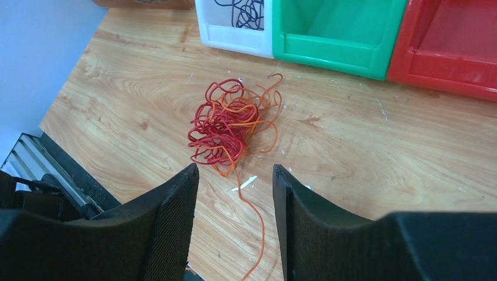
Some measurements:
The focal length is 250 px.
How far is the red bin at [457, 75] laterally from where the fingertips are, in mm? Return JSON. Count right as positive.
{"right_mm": 167}
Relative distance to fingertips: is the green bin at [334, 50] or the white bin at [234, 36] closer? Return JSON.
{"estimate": "green bin"}
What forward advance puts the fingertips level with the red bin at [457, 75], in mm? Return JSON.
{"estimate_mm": 79}
